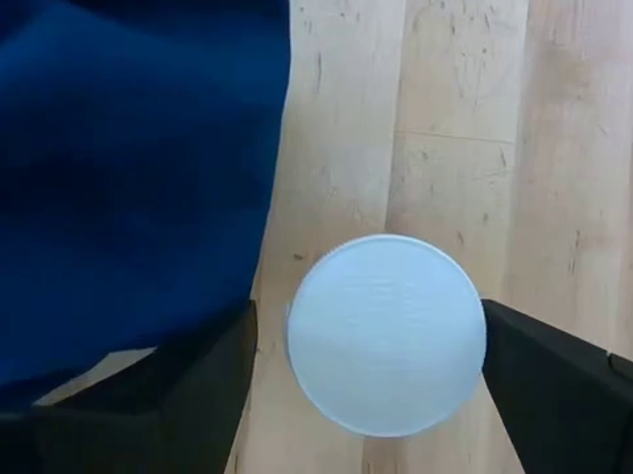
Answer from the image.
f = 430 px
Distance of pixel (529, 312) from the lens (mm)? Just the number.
162

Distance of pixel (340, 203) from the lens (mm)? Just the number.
163

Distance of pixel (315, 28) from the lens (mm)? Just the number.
162

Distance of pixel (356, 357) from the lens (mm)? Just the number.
106

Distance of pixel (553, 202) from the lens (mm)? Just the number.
161

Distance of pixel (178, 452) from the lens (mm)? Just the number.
63

